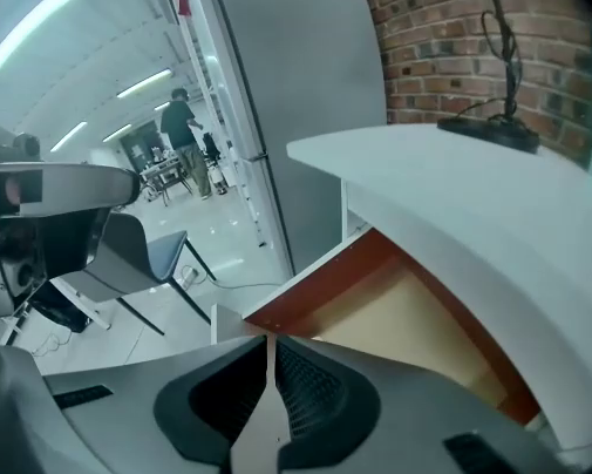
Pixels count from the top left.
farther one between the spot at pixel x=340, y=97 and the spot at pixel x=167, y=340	The spot at pixel x=167, y=340
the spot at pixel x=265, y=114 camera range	17.3 inches
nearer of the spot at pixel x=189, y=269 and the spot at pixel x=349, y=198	The spot at pixel x=349, y=198
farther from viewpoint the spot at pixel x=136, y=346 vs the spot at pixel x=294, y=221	The spot at pixel x=136, y=346
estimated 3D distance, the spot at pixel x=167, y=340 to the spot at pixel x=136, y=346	11.3 inches
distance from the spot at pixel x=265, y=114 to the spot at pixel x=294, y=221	14.5 inches
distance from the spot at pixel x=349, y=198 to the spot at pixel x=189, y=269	52.2 inches
